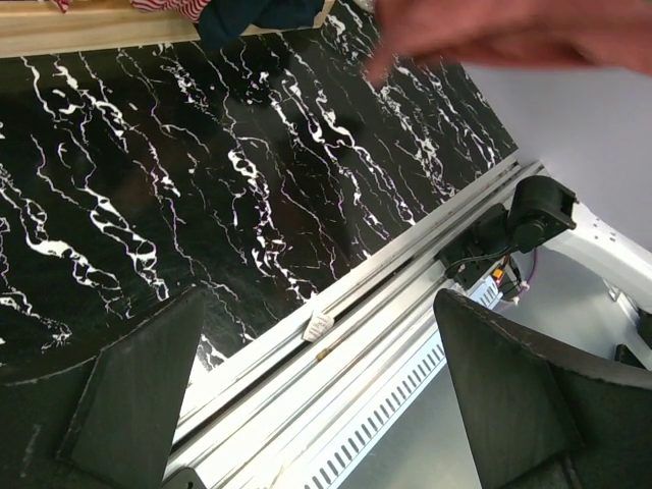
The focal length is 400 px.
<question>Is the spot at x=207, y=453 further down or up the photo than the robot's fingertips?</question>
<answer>down</answer>
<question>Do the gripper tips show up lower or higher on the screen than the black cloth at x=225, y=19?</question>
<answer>lower</answer>
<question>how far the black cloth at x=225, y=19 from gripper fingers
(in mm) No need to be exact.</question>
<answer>415</answer>
